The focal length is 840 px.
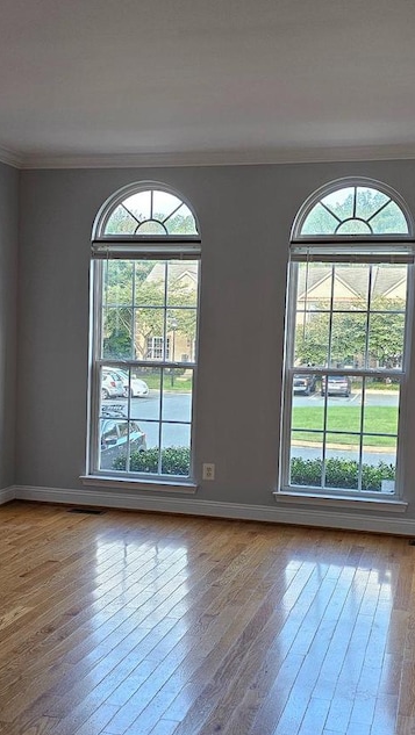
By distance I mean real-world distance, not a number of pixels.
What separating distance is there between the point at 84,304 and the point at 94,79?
2374mm

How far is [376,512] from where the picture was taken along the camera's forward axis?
5.97 metres

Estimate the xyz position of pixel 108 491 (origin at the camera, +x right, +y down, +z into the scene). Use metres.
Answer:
(-0.77, 0.97, 6.50)

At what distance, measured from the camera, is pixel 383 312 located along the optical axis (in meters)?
6.03

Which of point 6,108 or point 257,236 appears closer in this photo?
point 6,108

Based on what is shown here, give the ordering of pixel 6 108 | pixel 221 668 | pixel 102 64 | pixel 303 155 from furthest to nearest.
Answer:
pixel 303 155 > pixel 6 108 > pixel 102 64 > pixel 221 668

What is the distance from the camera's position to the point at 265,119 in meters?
5.16

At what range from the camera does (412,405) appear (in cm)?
590

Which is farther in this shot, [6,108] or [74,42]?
[6,108]

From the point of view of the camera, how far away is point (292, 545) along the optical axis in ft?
18.3

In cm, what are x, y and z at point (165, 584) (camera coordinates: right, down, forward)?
(-23, 119, 455)

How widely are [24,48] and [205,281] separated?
261 centimetres

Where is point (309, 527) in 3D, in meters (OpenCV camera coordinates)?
(0.74, 1.16, 6.06)

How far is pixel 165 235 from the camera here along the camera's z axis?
251 inches

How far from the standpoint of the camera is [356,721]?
117 inches

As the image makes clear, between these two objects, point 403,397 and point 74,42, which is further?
point 403,397

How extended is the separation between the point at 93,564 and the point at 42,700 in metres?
1.89

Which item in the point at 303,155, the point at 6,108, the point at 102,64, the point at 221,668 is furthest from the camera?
the point at 303,155

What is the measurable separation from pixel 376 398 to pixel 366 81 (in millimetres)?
2402

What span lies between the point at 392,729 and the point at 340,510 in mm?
3130

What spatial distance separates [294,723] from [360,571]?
212 centimetres

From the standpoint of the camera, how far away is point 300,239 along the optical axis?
6055mm

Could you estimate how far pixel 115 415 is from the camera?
6581 millimetres
